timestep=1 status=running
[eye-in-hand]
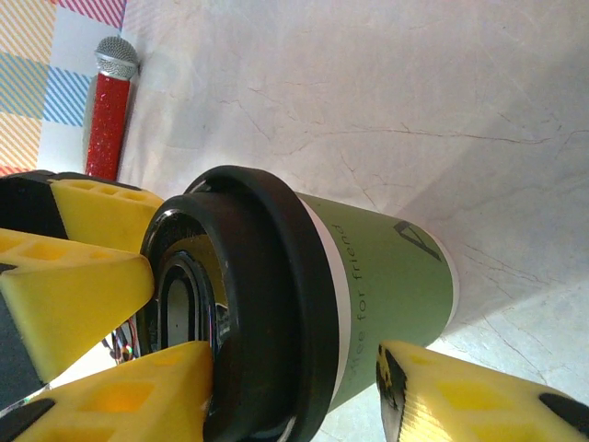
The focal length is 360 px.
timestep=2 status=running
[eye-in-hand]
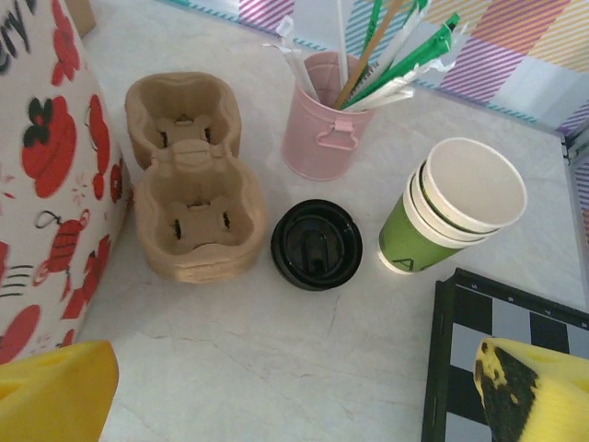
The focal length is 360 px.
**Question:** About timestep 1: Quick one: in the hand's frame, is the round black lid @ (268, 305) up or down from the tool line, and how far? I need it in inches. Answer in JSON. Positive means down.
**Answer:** {"down_in": -0.8}

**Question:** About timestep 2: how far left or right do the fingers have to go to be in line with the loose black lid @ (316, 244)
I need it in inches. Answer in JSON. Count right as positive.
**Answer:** {"right_in": 0.9}

